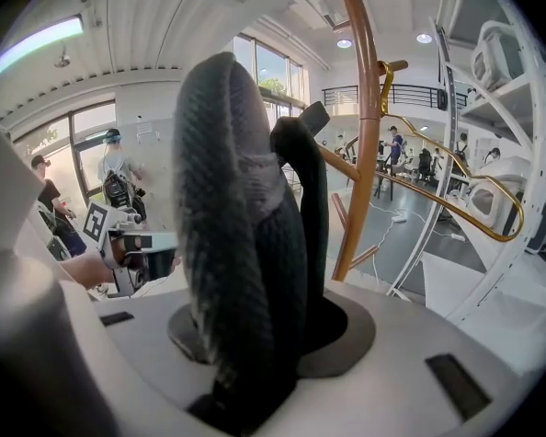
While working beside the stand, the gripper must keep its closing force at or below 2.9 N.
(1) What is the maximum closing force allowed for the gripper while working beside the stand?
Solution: 2.9 N
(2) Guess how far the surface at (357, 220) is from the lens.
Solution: roughly 226 mm
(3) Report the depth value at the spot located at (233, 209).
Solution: roughly 51 mm
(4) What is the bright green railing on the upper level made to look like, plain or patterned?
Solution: The railing is black, not green
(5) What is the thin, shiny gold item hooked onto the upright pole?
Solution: A clothes hanger
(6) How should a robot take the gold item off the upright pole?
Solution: Grip it near its hook and lift it clear of the peg before pulling it away.
